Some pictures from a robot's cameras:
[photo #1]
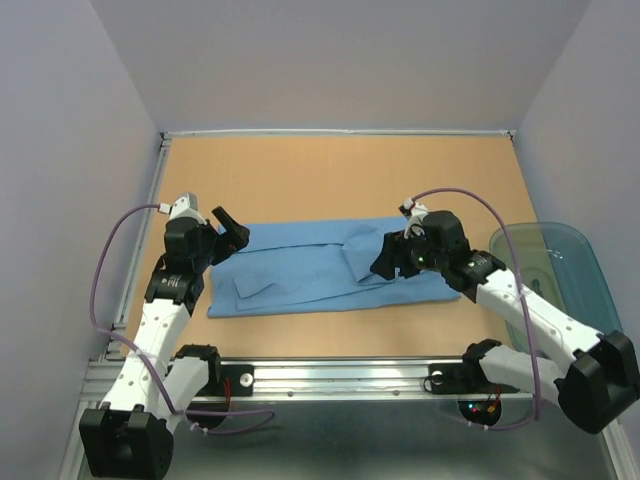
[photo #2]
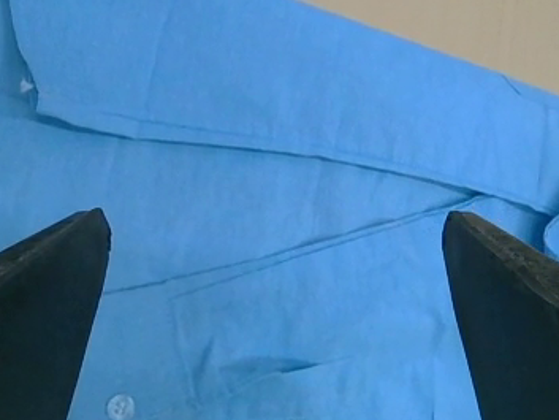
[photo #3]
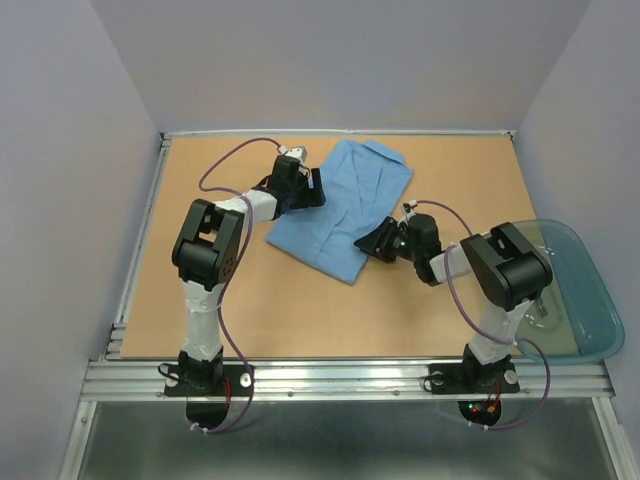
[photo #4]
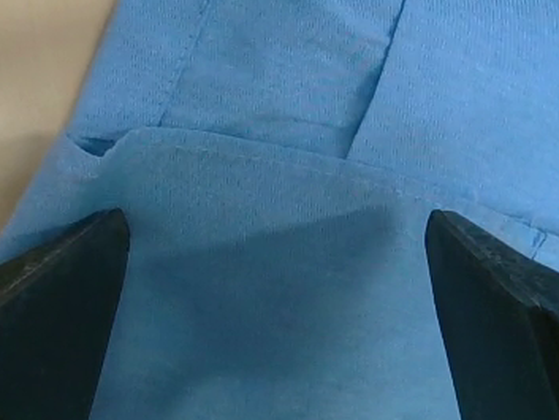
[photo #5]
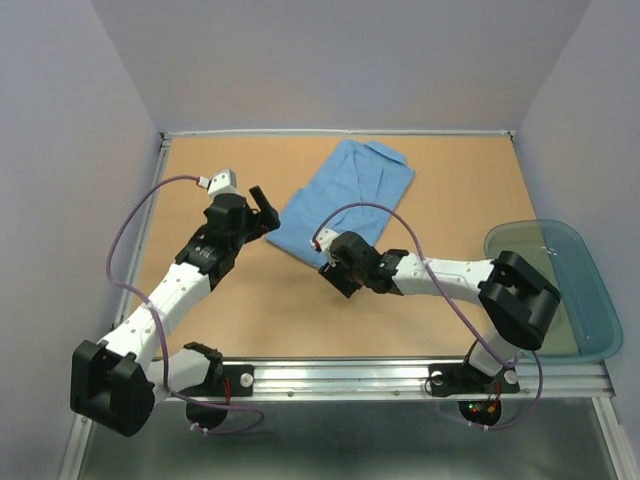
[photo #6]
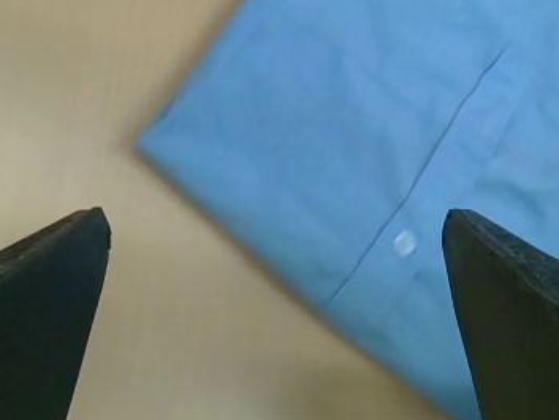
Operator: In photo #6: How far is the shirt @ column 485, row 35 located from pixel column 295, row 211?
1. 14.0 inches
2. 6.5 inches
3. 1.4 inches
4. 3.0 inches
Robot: 2.
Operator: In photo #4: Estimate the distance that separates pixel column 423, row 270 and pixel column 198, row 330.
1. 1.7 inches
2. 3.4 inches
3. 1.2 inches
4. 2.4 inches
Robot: 4.
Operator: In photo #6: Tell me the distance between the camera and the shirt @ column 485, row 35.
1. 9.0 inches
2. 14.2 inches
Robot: 2.
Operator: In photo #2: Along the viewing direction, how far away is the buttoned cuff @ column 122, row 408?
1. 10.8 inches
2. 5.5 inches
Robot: 1.
